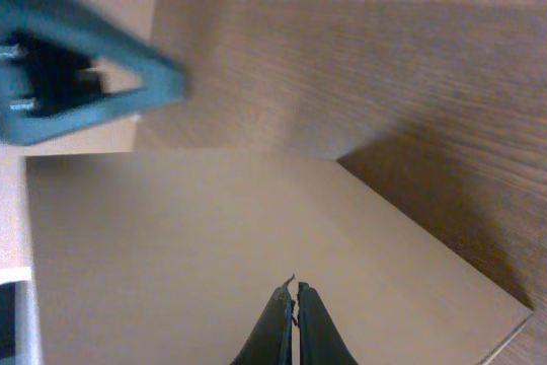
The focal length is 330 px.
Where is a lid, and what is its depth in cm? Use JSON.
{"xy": [178, 233], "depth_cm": 14.7}
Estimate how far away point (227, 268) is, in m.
0.136
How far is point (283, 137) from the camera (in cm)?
37.5
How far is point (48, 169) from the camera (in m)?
0.168
